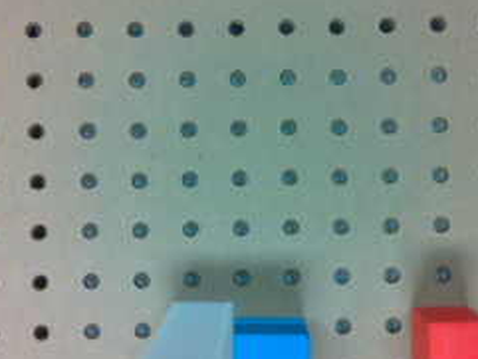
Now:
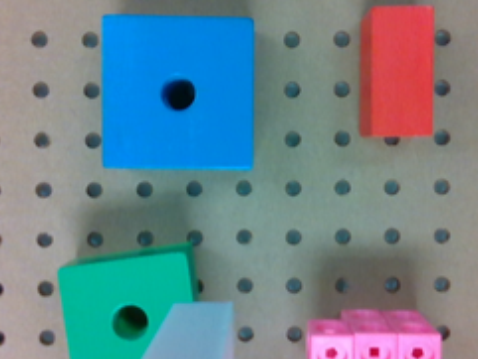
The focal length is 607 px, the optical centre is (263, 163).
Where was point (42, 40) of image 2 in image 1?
[94, 328]
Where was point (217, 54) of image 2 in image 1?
out of view
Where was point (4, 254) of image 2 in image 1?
out of view
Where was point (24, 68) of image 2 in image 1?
out of view
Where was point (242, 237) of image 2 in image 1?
out of view
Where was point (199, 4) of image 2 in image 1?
[250, 294]
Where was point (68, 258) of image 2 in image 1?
out of view
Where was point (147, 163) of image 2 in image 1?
out of view
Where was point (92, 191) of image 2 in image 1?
out of view
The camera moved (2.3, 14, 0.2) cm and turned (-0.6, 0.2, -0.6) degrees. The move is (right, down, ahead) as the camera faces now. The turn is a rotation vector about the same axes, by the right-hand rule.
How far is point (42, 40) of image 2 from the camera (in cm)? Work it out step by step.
Same point in image 1: (94, 328)
Lens distortion: small
With the camera's turn undone = (94, 328) rotated by (0.6, -0.2, 0.6) degrees = (91, 320)
Shift in y = 320 - 40 = 280 px
Pixels from centre = 320 - 163 = 157 px
Depth = (focal length * move down - pixels from centre * move ahead) / shift = (607 * 14 - 157 * 0.2) / 280 = (8498 - 31.4) / 280 = 8466.6 / 280 = 30.2 cm
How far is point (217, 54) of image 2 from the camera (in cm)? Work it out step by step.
Same point in image 1: out of view, so can't triangulate
Estimated depth: about 27.2 cm
